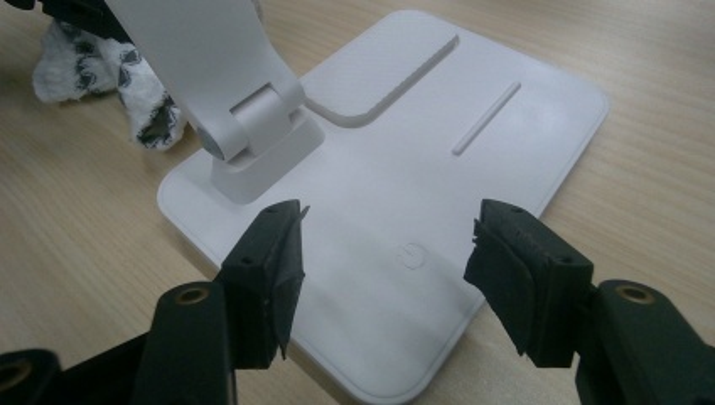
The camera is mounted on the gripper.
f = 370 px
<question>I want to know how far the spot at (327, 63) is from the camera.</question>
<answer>17.5 centimetres.</answer>
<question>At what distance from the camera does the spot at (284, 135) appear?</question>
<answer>13.8 centimetres.</answer>
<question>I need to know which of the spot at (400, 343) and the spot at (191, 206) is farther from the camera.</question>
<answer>The spot at (191, 206).</answer>
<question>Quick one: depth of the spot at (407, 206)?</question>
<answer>13.4 centimetres.</answer>
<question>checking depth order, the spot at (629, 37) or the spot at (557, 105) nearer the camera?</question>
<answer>The spot at (557, 105).</answer>
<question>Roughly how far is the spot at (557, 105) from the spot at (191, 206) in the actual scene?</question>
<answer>15.8 centimetres.</answer>
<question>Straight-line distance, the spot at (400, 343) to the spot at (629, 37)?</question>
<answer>22.6 centimetres.</answer>
